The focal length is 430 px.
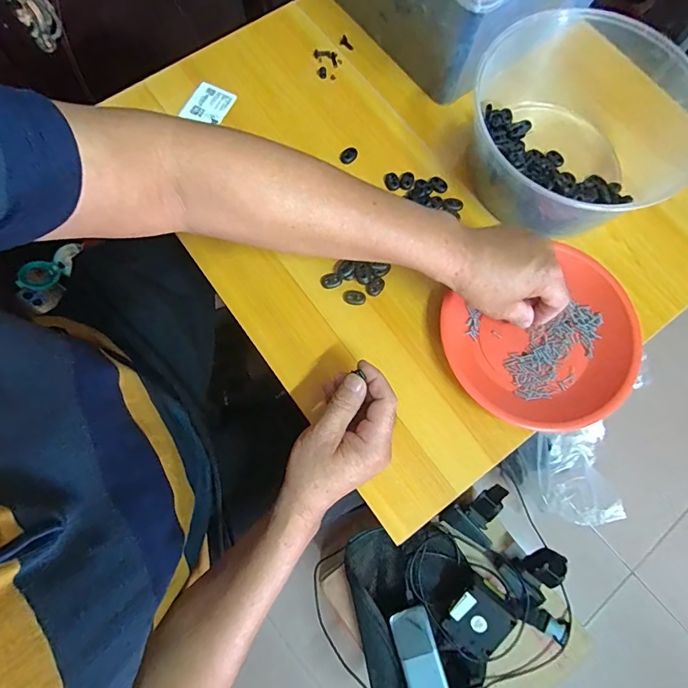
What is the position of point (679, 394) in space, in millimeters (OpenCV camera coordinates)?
(847, 128, 1084)

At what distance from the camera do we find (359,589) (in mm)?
621

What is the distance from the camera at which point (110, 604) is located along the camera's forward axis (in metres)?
0.257

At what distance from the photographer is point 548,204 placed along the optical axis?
417 mm

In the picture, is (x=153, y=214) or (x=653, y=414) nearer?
(x=153, y=214)

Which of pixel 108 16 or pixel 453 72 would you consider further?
pixel 108 16

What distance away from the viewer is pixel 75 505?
0.265 m

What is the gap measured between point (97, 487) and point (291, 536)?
5.94 inches

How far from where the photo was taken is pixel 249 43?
1.787ft

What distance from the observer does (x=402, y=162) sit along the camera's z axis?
0.510m

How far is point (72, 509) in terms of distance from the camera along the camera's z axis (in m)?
0.261

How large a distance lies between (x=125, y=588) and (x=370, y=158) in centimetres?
47.6

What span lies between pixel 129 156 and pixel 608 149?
1.697 feet

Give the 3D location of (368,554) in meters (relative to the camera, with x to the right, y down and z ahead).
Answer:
(0.037, 0.317, 0.648)

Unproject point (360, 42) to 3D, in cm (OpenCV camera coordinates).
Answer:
(2.1, -38.9, 55.5)

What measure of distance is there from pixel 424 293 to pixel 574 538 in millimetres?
815

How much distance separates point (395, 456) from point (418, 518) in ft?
0.195

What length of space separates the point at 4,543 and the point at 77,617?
6.5 cm

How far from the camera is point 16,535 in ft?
0.672

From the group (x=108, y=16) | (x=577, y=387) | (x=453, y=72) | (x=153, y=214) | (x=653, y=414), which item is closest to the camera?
(x=153, y=214)

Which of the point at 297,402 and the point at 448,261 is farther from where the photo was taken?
the point at 297,402

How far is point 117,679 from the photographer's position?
25.2cm

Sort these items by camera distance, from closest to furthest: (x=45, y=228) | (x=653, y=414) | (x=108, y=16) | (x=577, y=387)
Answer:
(x=45, y=228) < (x=577, y=387) < (x=108, y=16) < (x=653, y=414)
